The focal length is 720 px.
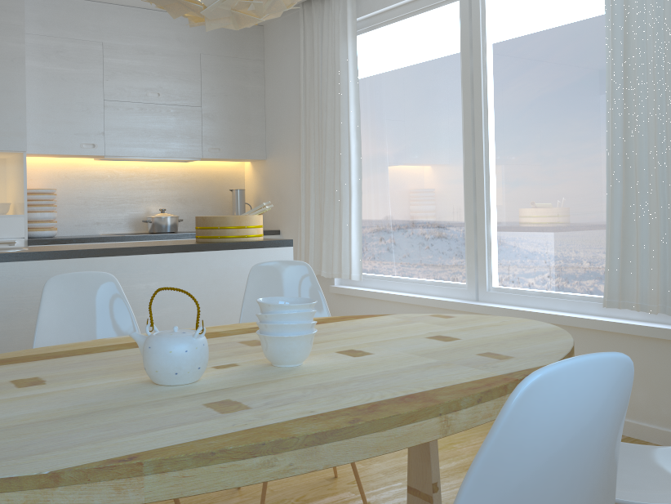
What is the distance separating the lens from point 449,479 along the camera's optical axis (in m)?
3.03

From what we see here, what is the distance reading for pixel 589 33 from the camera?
12.0ft

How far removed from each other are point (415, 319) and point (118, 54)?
385cm

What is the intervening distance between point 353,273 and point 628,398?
3.98 metres

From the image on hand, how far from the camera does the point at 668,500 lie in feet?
5.27

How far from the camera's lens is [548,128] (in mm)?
3908

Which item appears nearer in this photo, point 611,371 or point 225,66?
point 611,371

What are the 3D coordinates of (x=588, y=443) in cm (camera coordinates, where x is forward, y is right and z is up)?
(104, 35, -26)

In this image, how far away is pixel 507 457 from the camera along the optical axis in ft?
3.14

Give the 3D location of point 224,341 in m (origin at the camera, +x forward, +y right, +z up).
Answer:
(2.13, -0.32, -0.26)

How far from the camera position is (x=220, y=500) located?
2.84m

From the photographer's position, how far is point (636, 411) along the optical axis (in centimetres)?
351

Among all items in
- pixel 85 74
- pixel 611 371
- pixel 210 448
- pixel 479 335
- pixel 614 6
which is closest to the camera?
pixel 611 371

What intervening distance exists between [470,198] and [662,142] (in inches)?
52.2

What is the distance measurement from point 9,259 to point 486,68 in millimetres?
2786

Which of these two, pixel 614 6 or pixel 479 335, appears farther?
pixel 614 6

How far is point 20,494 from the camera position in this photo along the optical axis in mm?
1073

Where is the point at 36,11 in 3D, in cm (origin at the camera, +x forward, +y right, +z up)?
(498, -213, 171)

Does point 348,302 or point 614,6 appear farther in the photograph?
point 348,302

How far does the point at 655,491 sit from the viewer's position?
1712 mm

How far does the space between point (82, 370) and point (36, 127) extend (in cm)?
377

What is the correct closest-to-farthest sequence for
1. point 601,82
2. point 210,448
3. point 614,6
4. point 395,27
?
1. point 210,448
2. point 614,6
3. point 601,82
4. point 395,27

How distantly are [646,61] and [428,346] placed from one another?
2.04m
